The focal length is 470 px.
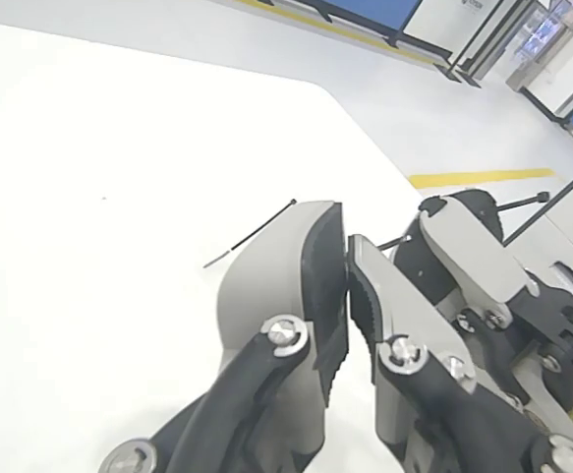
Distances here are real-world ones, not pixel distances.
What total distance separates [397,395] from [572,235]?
889mm

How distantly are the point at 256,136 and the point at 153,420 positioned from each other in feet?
1.084

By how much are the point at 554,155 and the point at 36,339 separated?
135.81 inches

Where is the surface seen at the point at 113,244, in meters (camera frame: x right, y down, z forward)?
(-0.122, 0.006, 0.336)

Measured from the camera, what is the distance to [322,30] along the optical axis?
8.089 ft

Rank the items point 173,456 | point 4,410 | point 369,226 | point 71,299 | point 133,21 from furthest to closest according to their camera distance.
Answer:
point 133,21
point 369,226
point 71,299
point 4,410
point 173,456

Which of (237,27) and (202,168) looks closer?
(202,168)

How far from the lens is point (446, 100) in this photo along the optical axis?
2727 millimetres

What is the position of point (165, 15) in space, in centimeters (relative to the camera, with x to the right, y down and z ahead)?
(-45.9, -85.6, 178.8)

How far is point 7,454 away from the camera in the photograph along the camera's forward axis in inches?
9.09

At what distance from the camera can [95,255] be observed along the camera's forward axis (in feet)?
1.064

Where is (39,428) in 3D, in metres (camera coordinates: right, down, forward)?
(-0.124, 0.097, 0.243)

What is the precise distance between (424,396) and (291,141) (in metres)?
0.485

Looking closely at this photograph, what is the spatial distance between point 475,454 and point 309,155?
49.0 cm

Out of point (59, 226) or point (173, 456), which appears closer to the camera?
point (173, 456)

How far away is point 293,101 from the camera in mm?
607

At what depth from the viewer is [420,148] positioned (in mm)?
2069

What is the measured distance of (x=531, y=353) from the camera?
0.634 feet

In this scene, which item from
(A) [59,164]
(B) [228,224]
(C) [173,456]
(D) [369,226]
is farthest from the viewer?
(D) [369,226]

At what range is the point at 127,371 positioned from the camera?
0.925 ft

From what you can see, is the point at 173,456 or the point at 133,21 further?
the point at 133,21

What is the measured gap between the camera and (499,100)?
3.226 metres

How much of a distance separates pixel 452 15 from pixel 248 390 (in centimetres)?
343.5
